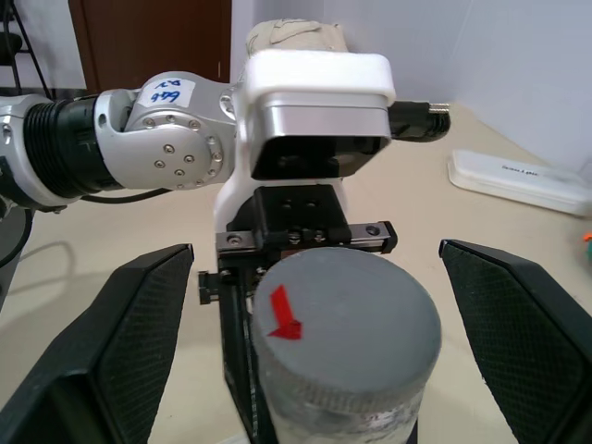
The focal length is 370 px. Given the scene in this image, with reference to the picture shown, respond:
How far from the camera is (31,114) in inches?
7.56

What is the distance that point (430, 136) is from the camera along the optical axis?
14.3 cm

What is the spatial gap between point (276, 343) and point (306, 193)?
79 millimetres

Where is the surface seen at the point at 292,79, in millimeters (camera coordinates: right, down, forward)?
(0, -40, 102)

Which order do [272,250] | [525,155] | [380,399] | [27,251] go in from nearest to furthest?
[380,399], [272,250], [27,251], [525,155]

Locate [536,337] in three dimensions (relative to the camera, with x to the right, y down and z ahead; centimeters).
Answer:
(4.4, 2.1, 6.5)

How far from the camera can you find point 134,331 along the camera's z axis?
0.216ft

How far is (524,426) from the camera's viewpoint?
0.068 meters

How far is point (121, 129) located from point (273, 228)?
114mm

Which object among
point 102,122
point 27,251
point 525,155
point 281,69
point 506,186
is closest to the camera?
point 281,69

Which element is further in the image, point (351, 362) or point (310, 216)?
point (310, 216)

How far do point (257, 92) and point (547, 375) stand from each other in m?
0.091

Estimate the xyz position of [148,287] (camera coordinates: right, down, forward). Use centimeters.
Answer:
(-2.8, 1.3, 7.2)

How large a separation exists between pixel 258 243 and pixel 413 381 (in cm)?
7.9

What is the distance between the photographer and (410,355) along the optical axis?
0.085 m

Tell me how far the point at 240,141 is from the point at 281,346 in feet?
0.327

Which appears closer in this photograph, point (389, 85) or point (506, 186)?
point (389, 85)

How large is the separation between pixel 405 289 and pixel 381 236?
60 mm

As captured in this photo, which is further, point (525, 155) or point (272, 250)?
point (525, 155)

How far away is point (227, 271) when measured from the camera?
14.5 centimetres

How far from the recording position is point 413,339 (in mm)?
88

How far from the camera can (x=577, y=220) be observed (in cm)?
49.6

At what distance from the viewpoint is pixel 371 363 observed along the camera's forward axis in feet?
0.269
